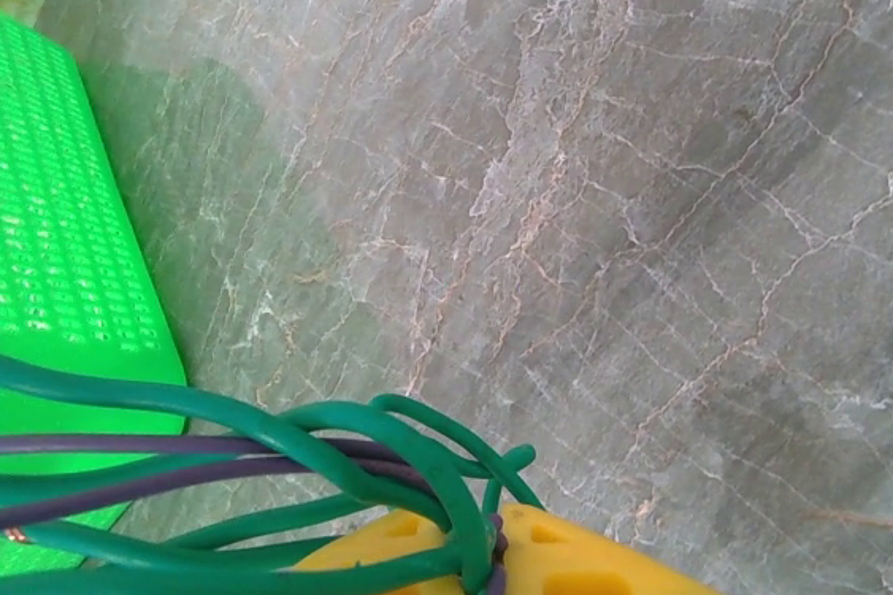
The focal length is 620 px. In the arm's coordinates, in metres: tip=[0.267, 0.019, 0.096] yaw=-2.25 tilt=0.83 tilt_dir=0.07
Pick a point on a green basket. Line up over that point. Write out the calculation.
Green basket: pixel (64, 292)
Where the gripper would land: (491, 535)
Error right in the image ≈ -0.233 m
Error up in the image ≈ 0.058 m
Image right, in the arm's axes = (cos(yaw), sin(yaw)) = (cos(-2.25), sin(-2.25)) = (-0.628, -0.778)
Image up, in the arm's axes = (-sin(yaw), cos(yaw)) = (0.778, -0.628)
Move = error right × image right + error up × image up = -0.233 × (-0.628, -0.778) + 0.058 × (0.778, -0.628) = (0.191, 0.145) m
Goal = tip + move = (0.267, 0.019) + (0.191, 0.145) = (0.458, 0.164) m
Distance to move = √(0.191² + 0.145²) = 0.240 m
Lined up before moving (within 0.02 m)? 0.240 ≥ 0.02, so no
